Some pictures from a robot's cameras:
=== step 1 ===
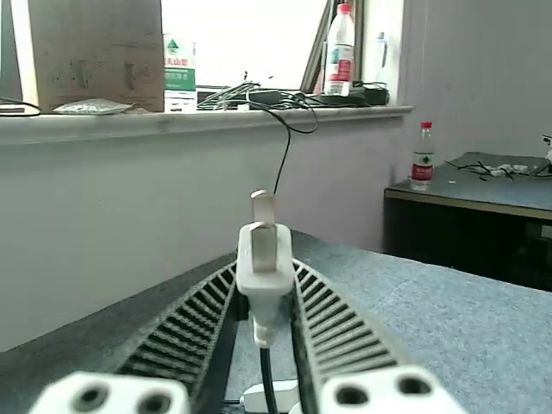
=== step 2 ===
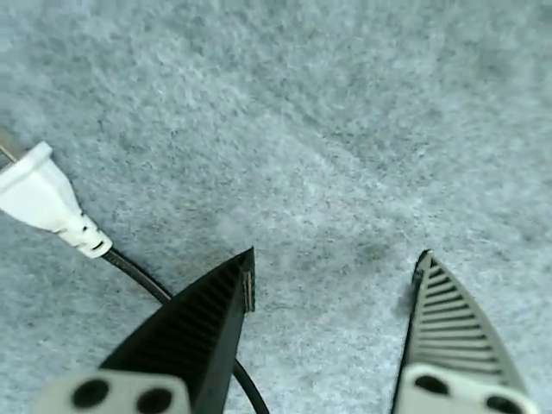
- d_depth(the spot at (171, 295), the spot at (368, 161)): 36 mm
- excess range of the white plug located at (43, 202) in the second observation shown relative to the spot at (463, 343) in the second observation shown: 27 mm
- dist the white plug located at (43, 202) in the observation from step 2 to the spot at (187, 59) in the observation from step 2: 60 mm
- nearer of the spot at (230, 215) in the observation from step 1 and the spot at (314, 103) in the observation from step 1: The spot at (230, 215) in the observation from step 1
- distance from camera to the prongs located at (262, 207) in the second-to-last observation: 115 mm
